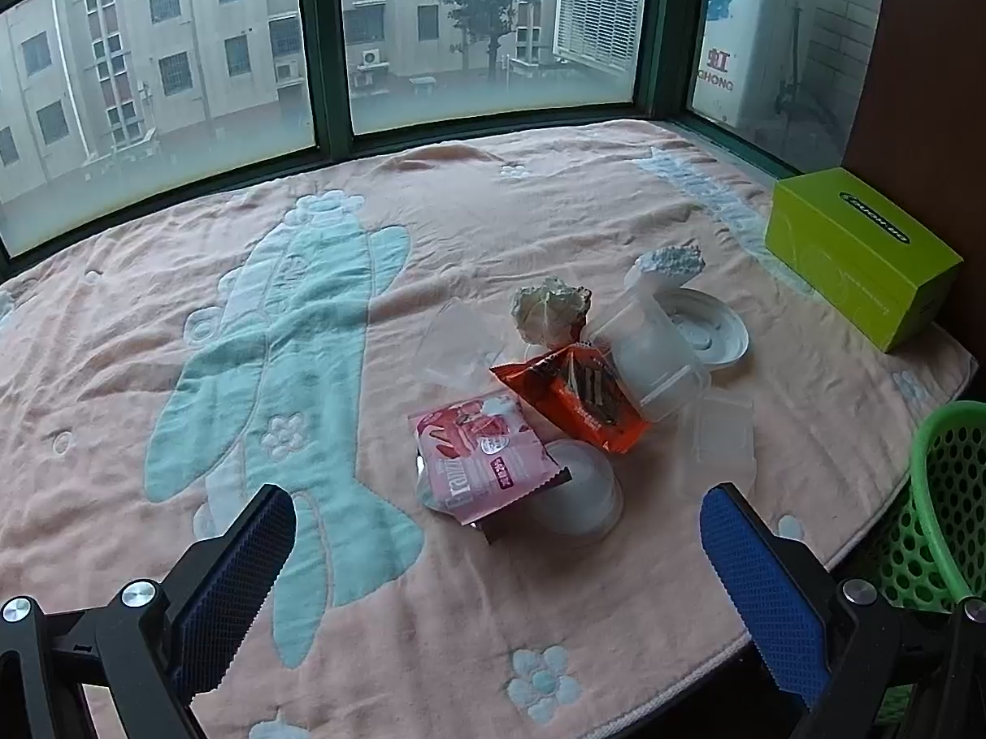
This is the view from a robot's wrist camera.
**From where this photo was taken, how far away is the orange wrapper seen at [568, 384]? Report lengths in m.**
Approximately 0.302 metres.

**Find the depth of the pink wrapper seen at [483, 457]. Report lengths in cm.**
Approximately 26.8 centimetres.

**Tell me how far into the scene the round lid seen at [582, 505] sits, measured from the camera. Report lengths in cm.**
Approximately 28.4 centimetres.

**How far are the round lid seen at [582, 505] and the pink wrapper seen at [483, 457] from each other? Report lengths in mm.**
Approximately 70 millimetres.

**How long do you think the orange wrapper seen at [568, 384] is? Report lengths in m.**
Approximately 0.080 metres.

